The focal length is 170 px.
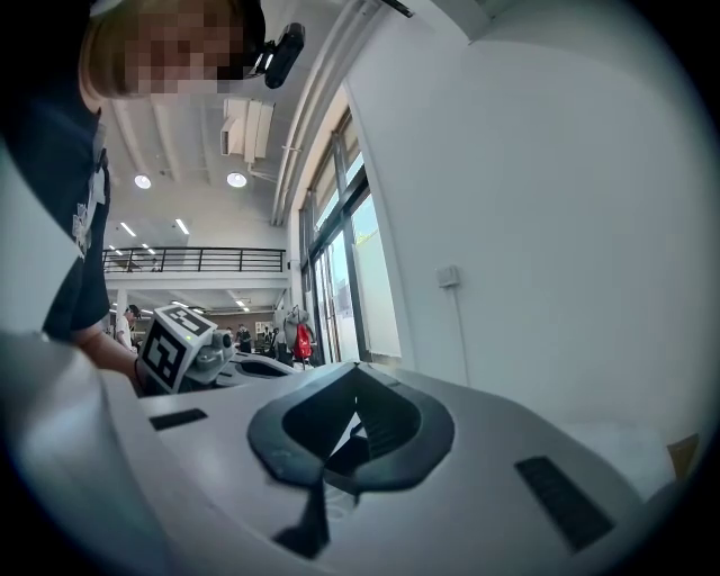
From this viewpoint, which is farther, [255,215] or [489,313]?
[255,215]

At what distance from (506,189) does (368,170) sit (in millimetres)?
1017

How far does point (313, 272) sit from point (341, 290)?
1.37 m

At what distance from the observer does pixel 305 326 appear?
10.101 ft

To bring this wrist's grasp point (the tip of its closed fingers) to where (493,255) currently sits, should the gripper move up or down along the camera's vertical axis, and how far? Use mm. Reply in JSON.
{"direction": "up", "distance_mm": 156}

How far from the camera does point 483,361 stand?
55.1 cm

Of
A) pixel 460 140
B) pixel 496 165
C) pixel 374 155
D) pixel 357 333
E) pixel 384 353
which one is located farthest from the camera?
pixel 357 333

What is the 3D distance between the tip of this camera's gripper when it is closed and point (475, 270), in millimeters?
681

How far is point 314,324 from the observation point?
329.1 centimetres

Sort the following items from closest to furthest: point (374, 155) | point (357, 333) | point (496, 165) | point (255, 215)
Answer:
point (496, 165) → point (374, 155) → point (357, 333) → point (255, 215)

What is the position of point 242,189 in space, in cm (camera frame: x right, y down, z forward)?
(-381.4, -304.1, 443.7)

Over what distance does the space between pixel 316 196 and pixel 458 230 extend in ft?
12.88

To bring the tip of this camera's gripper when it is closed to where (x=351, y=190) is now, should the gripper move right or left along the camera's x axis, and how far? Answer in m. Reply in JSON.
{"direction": "left", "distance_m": 0.104}

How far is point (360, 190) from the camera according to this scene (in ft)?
6.07

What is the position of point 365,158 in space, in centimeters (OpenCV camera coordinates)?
(3.6, -103.5, 121.7)

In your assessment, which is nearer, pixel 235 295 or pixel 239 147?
pixel 239 147

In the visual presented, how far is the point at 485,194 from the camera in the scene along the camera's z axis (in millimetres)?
533

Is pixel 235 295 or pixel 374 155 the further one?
pixel 235 295

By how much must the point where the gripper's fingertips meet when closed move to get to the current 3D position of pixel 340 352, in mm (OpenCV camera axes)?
(-294, 969, 2302)

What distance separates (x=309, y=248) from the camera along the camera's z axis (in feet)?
11.04

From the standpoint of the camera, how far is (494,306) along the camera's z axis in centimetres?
53.3

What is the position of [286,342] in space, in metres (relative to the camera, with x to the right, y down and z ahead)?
(-1.439, 1.141, 3.050)

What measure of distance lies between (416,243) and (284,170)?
14.273ft

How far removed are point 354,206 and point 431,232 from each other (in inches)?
61.20

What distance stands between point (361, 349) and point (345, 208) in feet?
5.84

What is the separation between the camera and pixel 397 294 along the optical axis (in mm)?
954

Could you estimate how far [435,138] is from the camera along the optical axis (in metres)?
0.68
